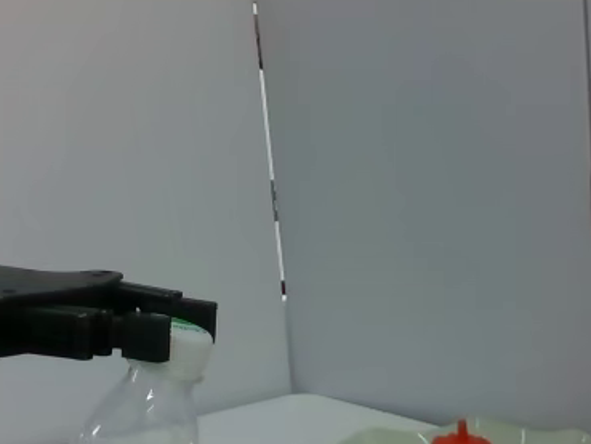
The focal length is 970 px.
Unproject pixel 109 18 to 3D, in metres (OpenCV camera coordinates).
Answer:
(-0.174, -0.190, 0.935)

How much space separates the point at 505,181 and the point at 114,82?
1.286 feet

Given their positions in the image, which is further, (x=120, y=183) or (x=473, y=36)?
(x=120, y=183)

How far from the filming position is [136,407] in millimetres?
403

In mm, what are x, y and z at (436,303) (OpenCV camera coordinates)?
(124, 72, 843)

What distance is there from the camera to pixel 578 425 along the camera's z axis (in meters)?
0.729

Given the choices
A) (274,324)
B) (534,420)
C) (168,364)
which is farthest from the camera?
(274,324)

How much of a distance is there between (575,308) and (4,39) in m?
0.545

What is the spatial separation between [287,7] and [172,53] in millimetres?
122

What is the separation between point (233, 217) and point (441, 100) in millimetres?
284

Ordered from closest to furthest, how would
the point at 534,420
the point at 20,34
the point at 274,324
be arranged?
the point at 534,420, the point at 20,34, the point at 274,324

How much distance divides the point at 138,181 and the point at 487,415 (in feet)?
1.317

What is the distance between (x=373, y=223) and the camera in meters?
0.902

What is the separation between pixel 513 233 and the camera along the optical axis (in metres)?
0.763

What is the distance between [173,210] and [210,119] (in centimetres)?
10.1

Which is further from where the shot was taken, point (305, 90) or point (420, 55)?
point (305, 90)

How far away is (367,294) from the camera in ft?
3.018

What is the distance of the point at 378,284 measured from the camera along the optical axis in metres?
0.905

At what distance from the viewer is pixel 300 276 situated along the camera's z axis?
1009 mm

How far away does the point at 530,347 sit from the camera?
0.759 m

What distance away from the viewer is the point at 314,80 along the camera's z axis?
0.950 metres

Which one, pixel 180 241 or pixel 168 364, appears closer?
pixel 168 364

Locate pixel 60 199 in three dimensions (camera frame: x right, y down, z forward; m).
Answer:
(-0.218, -0.020, 0.913)
